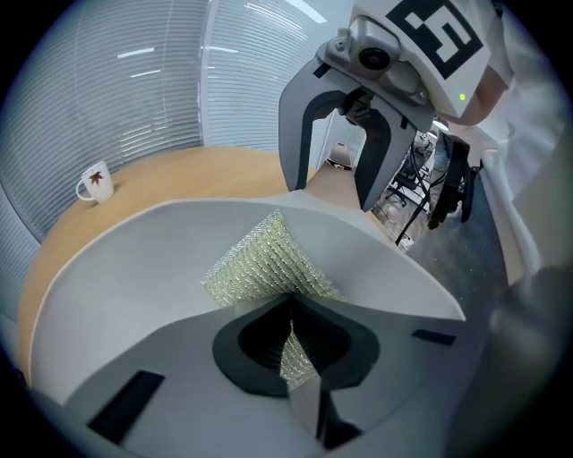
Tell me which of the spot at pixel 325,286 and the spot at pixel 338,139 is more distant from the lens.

the spot at pixel 338,139

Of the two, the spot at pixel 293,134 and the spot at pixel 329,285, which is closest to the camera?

the spot at pixel 293,134

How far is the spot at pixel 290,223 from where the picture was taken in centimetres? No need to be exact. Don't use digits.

eleven centimetres

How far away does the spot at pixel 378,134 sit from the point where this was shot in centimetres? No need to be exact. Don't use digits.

ten centimetres

